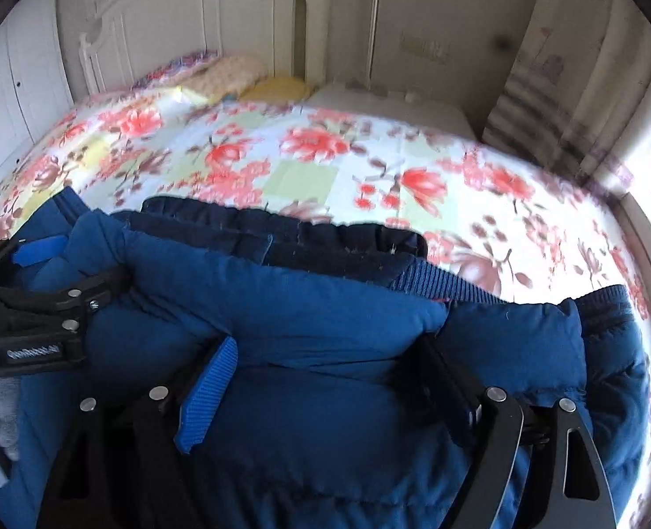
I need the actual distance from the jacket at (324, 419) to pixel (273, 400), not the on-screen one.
2.1 centimeters

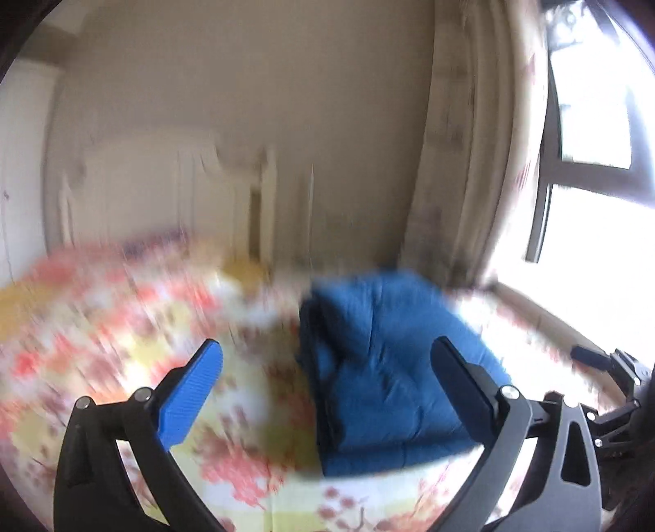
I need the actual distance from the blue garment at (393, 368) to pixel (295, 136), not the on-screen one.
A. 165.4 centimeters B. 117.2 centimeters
B. 117.2 centimeters

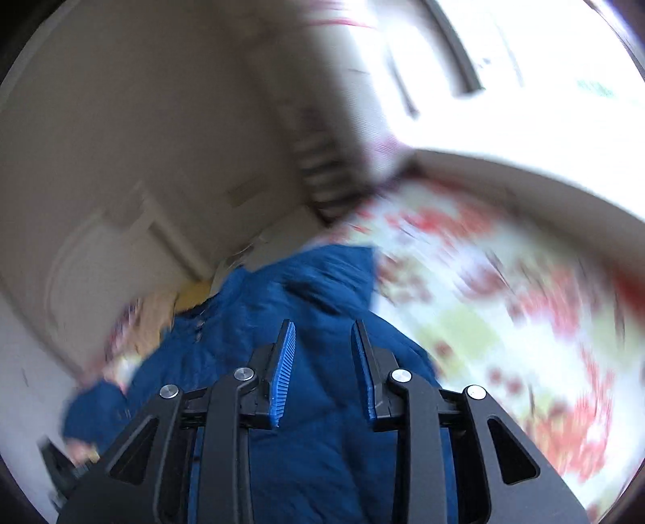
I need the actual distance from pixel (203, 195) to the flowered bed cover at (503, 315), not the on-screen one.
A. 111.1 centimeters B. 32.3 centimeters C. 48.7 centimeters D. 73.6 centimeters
A. 111.1 centimeters

